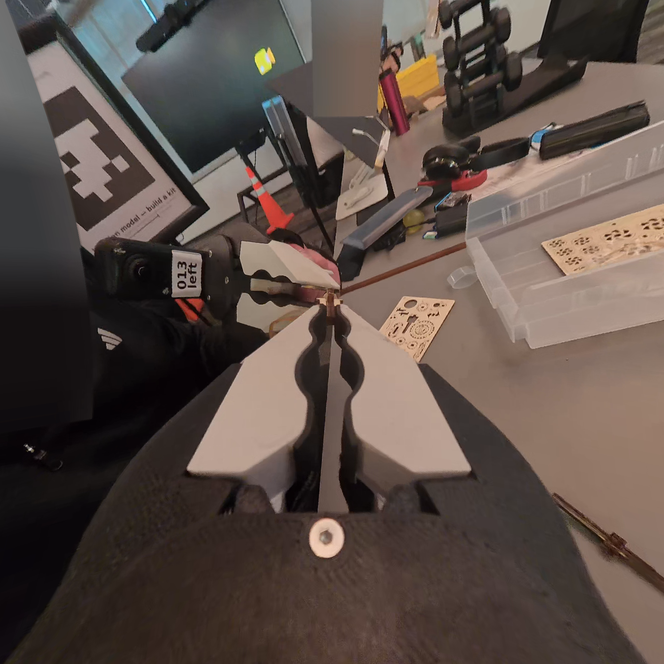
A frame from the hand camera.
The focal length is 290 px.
Is the spot at column 605, row 198 less than 80 centimeters from the camera? (Y/N)

Y

Guess how far the spot at column 138, row 256 is from the lens.

Maybe 21.8 centimeters.

How much farther than the spot at column 570, row 127 is the spot at column 116, row 44 from the camera?

The spot at column 116, row 44 sits 316.0 centimeters further back.

What is the distance between the punched wooden sheet at column 416, row 327 and the spot at column 433, row 65, measured point to point?

My estimate is 150.5 centimeters.

The punched wooden sheet at column 416, row 327 is how far from the camera?

About 43.8 centimeters from the camera.

